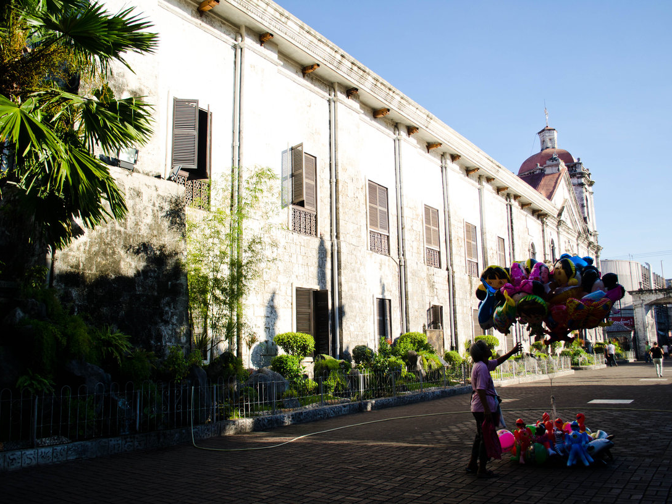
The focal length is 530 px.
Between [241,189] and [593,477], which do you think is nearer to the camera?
[593,477]

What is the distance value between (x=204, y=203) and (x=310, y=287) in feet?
14.0

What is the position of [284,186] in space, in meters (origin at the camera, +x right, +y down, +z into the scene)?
(-1.46, -1.86, 15.02)

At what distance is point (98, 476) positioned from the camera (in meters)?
5.99

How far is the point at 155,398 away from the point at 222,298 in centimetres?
412

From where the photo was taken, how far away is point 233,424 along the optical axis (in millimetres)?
8973

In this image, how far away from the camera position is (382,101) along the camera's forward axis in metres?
19.1

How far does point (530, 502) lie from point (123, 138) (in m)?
6.99

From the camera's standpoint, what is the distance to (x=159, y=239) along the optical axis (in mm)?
10804

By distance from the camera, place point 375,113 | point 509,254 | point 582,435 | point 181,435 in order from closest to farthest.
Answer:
point 582,435 < point 181,435 < point 375,113 < point 509,254

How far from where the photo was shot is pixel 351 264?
16.8m

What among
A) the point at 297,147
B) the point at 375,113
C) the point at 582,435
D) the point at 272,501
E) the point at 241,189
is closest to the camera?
the point at 272,501

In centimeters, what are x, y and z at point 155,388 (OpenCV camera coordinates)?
(-275, 208, 813)

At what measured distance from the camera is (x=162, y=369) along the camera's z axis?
30.0ft

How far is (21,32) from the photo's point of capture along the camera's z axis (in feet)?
25.1

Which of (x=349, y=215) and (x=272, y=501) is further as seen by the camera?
(x=349, y=215)

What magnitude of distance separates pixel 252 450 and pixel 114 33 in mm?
6025

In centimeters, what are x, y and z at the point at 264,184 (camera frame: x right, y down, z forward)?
(-186, -175, 1378)

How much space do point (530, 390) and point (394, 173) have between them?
9058 millimetres

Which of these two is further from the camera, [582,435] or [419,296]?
[419,296]

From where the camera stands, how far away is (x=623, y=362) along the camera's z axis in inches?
1434

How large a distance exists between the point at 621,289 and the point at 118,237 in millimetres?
8488

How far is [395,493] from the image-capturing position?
501cm
